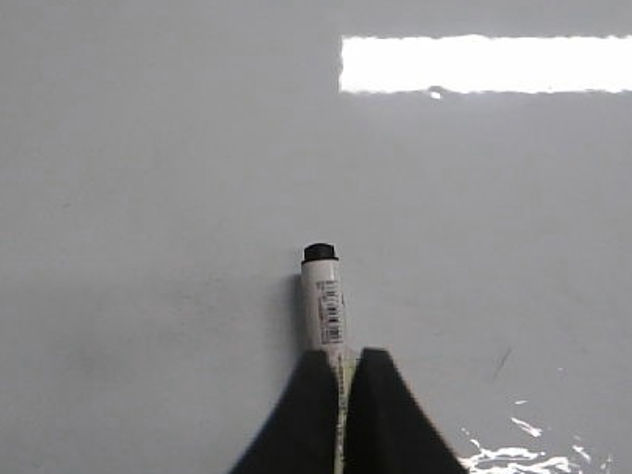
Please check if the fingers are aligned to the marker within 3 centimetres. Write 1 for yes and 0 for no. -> 0
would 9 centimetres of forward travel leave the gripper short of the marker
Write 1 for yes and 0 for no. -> 1
